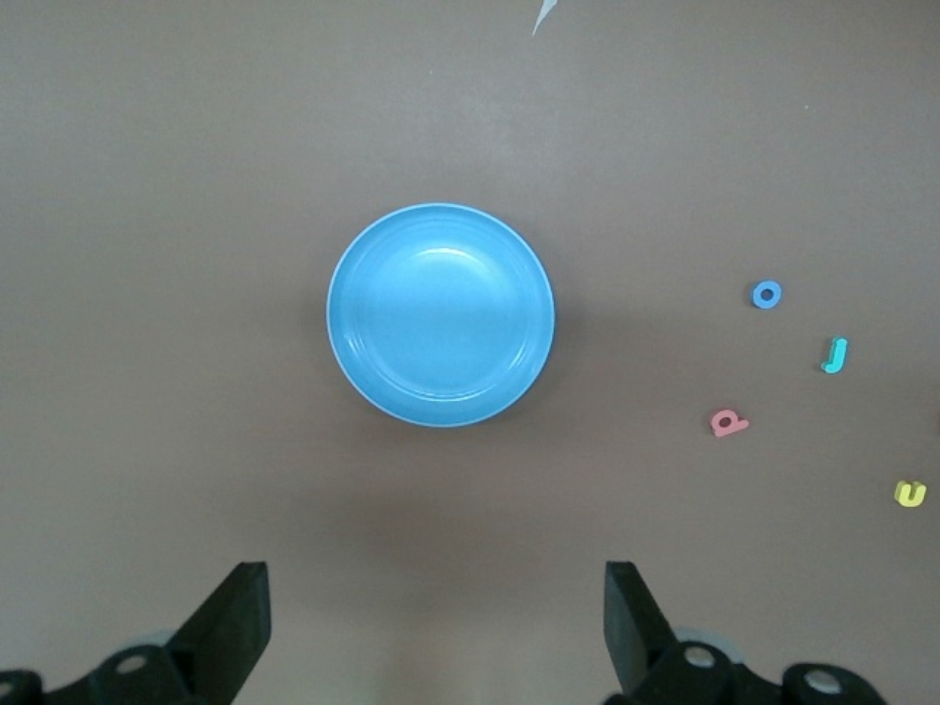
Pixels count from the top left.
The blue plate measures 7.7 in across.
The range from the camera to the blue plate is 20.1 in.
